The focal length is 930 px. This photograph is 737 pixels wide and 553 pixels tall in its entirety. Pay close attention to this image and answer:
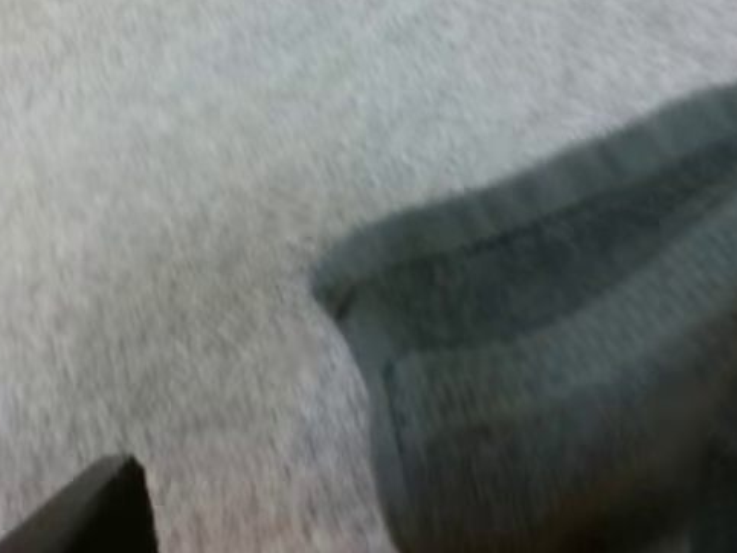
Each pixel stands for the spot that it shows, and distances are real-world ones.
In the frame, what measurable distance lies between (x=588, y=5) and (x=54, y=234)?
168 mm

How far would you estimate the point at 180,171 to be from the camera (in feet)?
0.896

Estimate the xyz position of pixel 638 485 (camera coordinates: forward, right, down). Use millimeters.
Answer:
(206, 60, 46)

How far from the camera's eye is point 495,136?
10.31 inches

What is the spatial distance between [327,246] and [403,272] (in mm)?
23

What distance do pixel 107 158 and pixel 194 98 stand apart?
0.031 m

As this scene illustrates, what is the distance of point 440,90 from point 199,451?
12.2 cm

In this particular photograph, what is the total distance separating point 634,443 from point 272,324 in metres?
0.105

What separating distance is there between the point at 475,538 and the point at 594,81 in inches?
5.14

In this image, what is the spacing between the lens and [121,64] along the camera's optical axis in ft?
0.925

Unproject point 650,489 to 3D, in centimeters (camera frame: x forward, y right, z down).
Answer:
(20.6, 6.2, 4.7)

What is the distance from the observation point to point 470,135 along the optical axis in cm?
26.3

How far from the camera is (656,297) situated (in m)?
0.213

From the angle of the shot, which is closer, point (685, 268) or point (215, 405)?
point (685, 268)

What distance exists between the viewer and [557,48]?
0.264 m

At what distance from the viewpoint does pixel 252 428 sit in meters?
0.257

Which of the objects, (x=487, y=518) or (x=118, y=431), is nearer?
(x=487, y=518)

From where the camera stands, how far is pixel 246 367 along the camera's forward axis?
0.260 meters

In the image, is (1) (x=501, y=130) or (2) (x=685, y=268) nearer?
(2) (x=685, y=268)

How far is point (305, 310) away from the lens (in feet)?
0.856

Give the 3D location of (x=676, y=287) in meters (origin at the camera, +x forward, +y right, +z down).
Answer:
(0.212, 0.070, 0.003)
